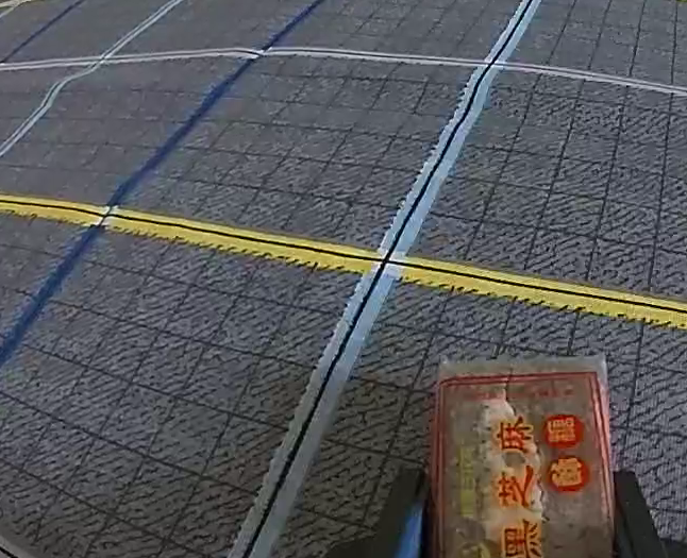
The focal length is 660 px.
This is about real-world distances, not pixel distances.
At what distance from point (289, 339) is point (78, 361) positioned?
0.062m

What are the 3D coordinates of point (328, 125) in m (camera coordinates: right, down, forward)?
(-0.007, -0.053, 0.224)

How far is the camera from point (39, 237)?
0.214m

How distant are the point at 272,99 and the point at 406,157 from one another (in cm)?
7.0

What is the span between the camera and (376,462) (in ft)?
0.438

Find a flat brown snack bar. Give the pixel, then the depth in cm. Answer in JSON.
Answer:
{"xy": [524, 495], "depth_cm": 9.8}

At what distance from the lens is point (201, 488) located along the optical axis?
0.137m

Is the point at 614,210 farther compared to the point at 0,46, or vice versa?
the point at 0,46

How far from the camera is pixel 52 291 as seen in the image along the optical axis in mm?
193

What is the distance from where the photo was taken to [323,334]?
160 millimetres

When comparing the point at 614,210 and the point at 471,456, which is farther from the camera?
the point at 614,210

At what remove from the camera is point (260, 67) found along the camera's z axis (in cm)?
26.7

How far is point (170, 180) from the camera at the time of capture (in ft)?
0.719

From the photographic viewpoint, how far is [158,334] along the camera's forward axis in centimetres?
17.1

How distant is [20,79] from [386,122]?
23.7 cm

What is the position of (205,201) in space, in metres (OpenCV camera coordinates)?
(-0.045, -0.025, 0.207)

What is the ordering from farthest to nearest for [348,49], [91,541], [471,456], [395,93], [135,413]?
1. [348,49]
2. [395,93]
3. [135,413]
4. [91,541]
5. [471,456]

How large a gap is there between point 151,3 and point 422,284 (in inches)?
11.57
